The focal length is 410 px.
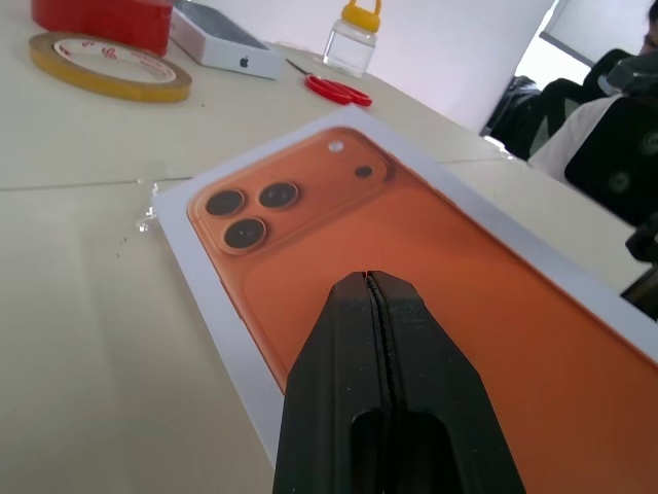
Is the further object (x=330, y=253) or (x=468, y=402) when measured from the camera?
(x=330, y=253)

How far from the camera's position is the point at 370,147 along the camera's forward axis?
0.164m

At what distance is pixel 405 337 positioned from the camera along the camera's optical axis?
0.225 feet

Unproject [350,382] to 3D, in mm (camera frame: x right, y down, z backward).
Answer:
(3, 20, -61)

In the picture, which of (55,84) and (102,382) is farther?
(55,84)

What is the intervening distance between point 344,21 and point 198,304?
645 millimetres

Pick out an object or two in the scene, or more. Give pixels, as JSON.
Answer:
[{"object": "lid", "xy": [432, 279]}]

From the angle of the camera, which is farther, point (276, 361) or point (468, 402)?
point (276, 361)

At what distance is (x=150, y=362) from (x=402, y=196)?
96mm

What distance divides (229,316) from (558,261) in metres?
0.099

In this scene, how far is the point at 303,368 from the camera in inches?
2.61

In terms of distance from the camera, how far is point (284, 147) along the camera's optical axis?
176 millimetres

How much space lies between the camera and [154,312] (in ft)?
0.438

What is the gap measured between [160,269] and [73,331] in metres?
0.037

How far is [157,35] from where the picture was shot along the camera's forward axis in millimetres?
379

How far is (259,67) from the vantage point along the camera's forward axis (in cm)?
46.4

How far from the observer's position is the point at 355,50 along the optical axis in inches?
26.31

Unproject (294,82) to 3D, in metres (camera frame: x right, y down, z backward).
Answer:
(-0.044, -0.211, -0.510)
